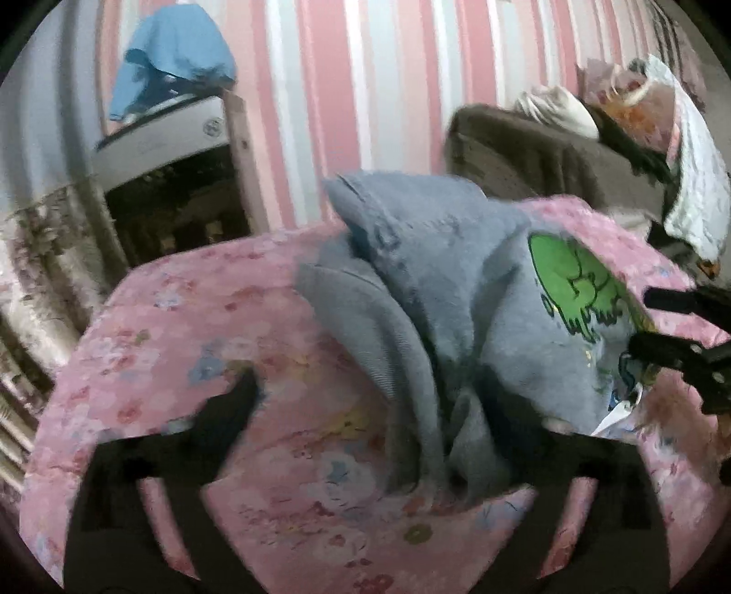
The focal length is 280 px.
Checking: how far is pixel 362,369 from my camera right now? It's 21.5 centimetres away.
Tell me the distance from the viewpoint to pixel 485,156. Roughly 69.3 centimetres.
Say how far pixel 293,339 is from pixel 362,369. approx 7.4 centimetres
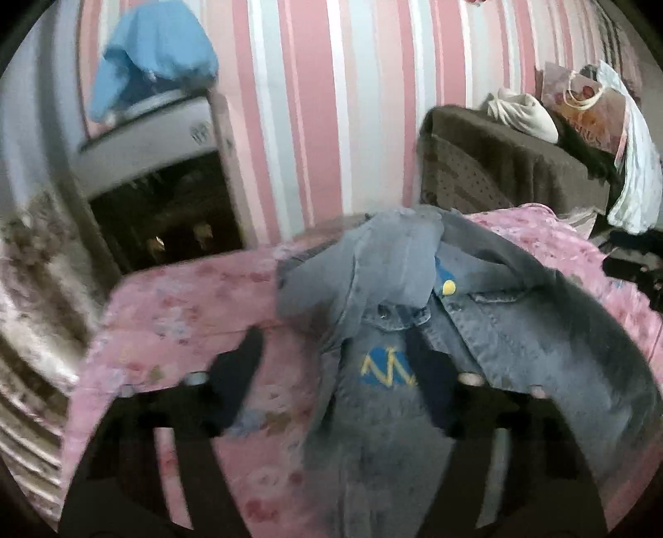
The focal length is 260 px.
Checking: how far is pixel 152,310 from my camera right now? It's 32.0 centimetres away.
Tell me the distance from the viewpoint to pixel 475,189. Roughly 65.7 centimetres.
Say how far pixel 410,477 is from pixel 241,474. approx 13.9 centimetres
